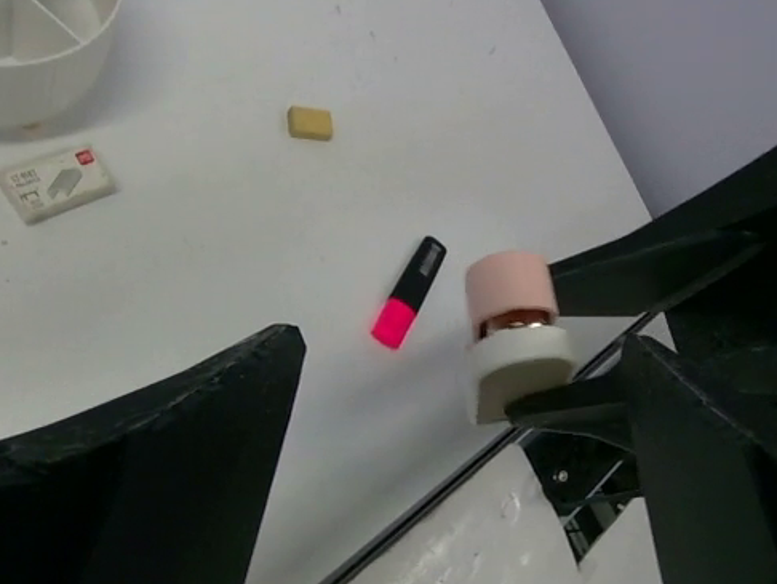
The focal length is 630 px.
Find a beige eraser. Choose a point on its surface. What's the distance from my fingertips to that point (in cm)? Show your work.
Where the fingertips would meet: pixel (457, 343), depth ≈ 14.9 cm
Beige eraser: pixel (307, 124), depth ≈ 49.7 cm
Ahead = object depth - fingertip depth = 49.7 - 14.9 = 34.8 cm
Right of the fingertips ≈ -13.3 cm
Down from the fingertips ≈ -13.5 cm
Total distance = √(ahead² + right² + down²) = √(34.8² + (-13.3)² + (-13.5)²) = 39.6 cm
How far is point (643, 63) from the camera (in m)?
0.741
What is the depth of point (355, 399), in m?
0.468
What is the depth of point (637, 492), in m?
0.594
